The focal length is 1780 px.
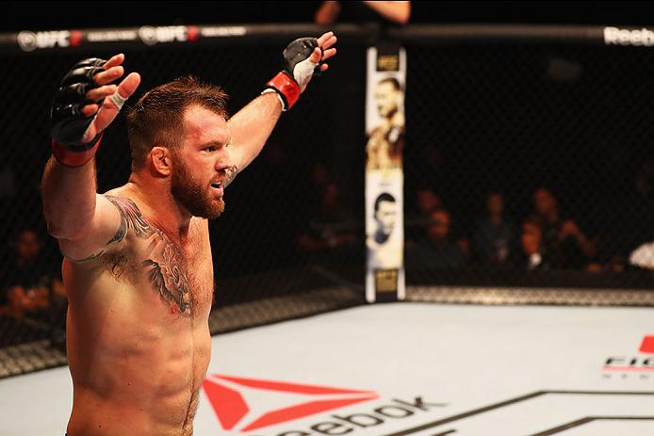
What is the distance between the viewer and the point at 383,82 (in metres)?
8.58

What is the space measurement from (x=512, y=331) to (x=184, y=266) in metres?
4.38

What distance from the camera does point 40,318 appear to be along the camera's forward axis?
7883 millimetres

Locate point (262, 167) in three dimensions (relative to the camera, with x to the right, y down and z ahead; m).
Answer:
(-0.38, -0.30, 10.46)

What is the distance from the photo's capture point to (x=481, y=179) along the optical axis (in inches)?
469

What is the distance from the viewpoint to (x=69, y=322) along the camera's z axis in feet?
10.9

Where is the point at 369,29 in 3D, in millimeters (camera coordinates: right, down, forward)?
(203, -891, 8398)

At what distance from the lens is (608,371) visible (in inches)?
263

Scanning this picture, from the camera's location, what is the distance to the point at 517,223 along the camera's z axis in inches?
447

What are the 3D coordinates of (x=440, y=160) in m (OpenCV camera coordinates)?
(0.74, -0.37, 11.52)

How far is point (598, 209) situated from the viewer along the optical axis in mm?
11641

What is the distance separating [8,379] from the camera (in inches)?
265

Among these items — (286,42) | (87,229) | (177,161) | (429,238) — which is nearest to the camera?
(87,229)

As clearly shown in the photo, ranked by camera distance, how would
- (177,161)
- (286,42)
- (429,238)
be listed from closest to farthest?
(177,161) < (286,42) < (429,238)

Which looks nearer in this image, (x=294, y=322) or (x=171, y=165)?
(x=171, y=165)

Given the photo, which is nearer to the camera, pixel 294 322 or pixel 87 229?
pixel 87 229

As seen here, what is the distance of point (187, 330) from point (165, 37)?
3860mm

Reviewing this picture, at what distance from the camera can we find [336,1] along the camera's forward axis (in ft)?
26.9

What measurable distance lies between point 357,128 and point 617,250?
2.60 metres

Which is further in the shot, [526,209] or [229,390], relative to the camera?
[526,209]

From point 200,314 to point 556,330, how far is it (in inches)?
171

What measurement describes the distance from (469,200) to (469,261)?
1.44m

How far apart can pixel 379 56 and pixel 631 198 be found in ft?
11.6
